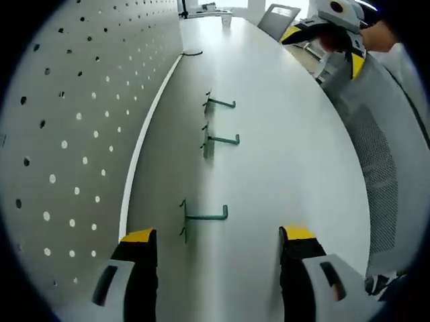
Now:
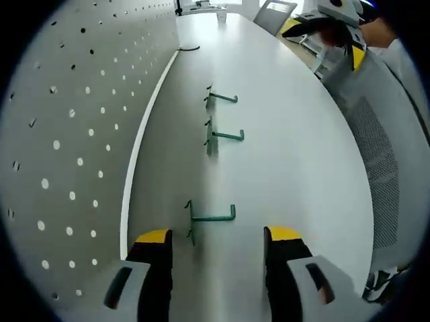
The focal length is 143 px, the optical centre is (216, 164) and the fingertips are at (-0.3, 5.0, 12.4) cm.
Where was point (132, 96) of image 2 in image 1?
[134, 101]
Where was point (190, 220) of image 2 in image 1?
[184, 218]
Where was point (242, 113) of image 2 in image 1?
[240, 118]
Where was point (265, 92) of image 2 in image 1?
[264, 97]
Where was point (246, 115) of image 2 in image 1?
[243, 119]
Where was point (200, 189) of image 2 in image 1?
[195, 189]
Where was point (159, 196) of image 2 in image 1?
[157, 195]
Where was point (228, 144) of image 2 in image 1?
[223, 148]
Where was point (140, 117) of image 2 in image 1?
[142, 121]
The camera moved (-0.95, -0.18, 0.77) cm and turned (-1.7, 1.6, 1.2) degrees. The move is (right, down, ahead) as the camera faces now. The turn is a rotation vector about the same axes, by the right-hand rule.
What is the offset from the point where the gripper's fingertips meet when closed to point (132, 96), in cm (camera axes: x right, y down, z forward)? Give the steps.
Match in image 1: (134, 101)
Lens distortion: too large to triangulate
Depth by eye: about 13.4 cm
Right of the camera: about -10.1 cm
Down from the camera: about -8.0 cm
Offset = (right, down, depth) - fingertips = (-10.1, -8.0, 13.4) - (-0.3, 5.0, 12.4) = (-9.8, -13.0, 1.0) cm
Between the fingers? no
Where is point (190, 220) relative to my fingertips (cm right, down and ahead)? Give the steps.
Match in image 1: (184, 218)
Lens distortion: small
Corrected for the turn = (184, 218) rotated by (1.7, -1.6, -1.2) degrees = (181, 214)
Disparity in x = 181 - 190 = -9 px, too small to triangulate
Depth by eye: about 12.6 cm
Right of the camera: about -2.5 cm
Down from the camera: about 5.3 cm
Offset = (right, down, depth) - fingertips = (-2.5, 5.3, 12.6) - (-0.3, 5.0, 12.4) = (-2.2, 0.3, 0.2) cm
Between the fingers? maybe
